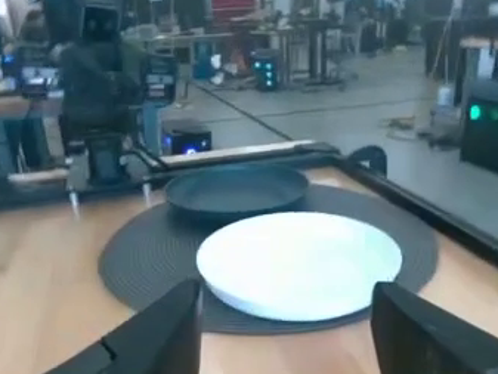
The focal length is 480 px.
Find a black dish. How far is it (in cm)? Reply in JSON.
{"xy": [219, 195], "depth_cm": 67.1}
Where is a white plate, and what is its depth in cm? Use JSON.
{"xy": [291, 263], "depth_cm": 48.3}
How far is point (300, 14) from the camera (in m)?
4.46
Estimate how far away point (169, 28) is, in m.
4.26
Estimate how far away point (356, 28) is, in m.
4.61
